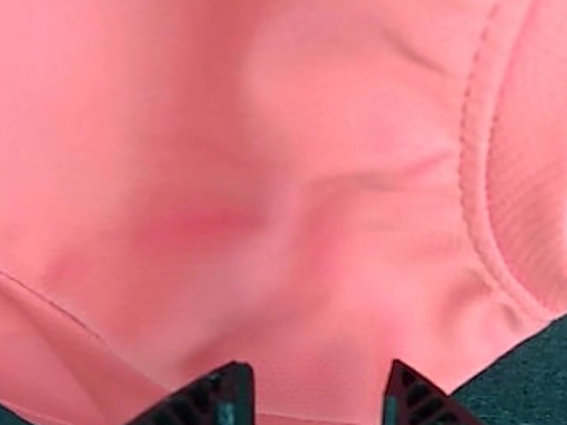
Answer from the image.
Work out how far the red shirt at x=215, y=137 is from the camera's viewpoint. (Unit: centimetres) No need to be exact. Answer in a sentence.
The camera is separated from the red shirt at x=215, y=137 by 13 centimetres.
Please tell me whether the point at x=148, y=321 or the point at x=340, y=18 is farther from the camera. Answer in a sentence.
As for the point at x=148, y=321 and the point at x=340, y=18, the farther away is the point at x=148, y=321.
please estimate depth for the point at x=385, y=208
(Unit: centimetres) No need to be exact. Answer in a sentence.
The camera depth at the point at x=385, y=208 is 13 centimetres.
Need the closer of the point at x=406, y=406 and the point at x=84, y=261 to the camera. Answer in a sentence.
Of the two, the point at x=406, y=406 and the point at x=84, y=261, the one nearest the camera is the point at x=406, y=406.
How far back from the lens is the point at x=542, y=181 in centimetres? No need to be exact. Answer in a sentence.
The distance between the lens and the point at x=542, y=181 is 12 centimetres.
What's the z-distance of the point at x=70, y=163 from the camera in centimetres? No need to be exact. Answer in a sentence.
In camera coordinates, the point at x=70, y=163 has a depth of 15 centimetres.
